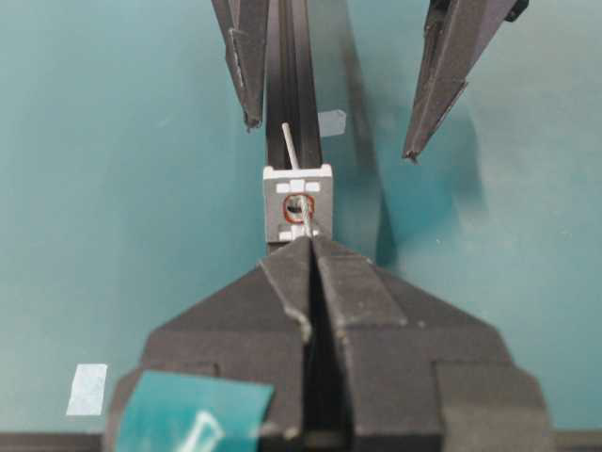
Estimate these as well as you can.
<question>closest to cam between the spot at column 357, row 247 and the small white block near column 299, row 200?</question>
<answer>When the spot at column 357, row 247 and the small white block near column 299, row 200 are compared by distance to the camera, the closer is the small white block near column 299, row 200.</answer>
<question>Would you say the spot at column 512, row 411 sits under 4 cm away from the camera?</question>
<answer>No</answer>
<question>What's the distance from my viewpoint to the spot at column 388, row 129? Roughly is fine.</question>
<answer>Measured from the camera, the spot at column 388, row 129 is 28 cm away.</answer>
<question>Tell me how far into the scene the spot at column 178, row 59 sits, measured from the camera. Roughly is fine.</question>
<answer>From the viewpoint of this photo, the spot at column 178, row 59 is 32 cm away.</answer>
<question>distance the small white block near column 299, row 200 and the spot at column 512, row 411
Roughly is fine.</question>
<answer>Going straight from the small white block near column 299, row 200 to the spot at column 512, row 411 covers 11 cm.</answer>
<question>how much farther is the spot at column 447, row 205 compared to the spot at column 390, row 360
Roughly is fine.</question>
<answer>The offset in depth of the spot at column 447, row 205 relative to the spot at column 390, row 360 is 17 cm.</answer>
